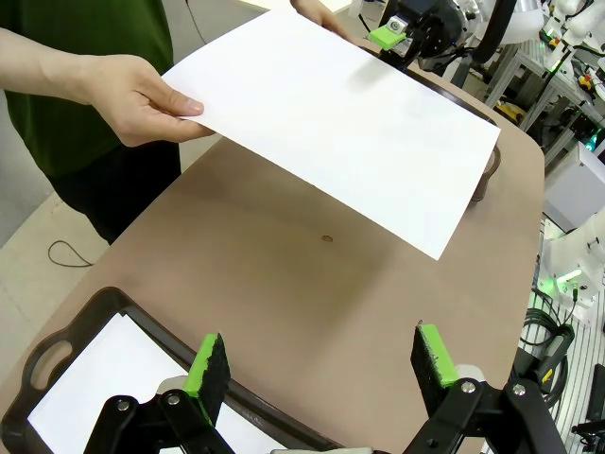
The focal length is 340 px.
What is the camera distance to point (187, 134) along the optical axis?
10.81 inches

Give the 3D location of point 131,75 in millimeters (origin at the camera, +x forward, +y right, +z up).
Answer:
(253, -149, 137)

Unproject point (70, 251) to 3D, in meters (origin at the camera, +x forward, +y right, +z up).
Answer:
(1.304, -1.045, -0.092)

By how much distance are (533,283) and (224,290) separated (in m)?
0.711

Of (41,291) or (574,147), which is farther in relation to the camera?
(574,147)

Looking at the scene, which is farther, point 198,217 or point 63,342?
point 198,217

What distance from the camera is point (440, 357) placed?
0.379ft

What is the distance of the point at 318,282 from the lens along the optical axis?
17.90 inches

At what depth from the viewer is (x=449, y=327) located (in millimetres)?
451

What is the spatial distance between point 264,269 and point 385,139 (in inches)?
9.37

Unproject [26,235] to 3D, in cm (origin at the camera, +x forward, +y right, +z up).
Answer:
(129.1, -134.1, -2.0)

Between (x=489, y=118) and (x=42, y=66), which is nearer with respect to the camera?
(x=42, y=66)

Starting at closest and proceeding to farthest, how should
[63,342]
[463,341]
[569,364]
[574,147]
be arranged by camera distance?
[63,342], [463,341], [569,364], [574,147]

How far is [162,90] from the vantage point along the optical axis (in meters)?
0.265

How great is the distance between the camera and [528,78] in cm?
190.3

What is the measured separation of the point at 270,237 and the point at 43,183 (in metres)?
1.560

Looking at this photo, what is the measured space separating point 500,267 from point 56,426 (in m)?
0.706

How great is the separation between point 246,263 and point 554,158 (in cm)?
234.6

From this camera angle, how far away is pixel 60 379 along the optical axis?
322 mm

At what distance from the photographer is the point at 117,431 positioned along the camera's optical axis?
0.079 metres

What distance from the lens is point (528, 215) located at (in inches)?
23.37

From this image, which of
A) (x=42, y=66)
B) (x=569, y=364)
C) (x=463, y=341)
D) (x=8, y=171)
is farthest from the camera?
(x=8, y=171)

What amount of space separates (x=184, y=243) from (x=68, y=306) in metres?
0.188
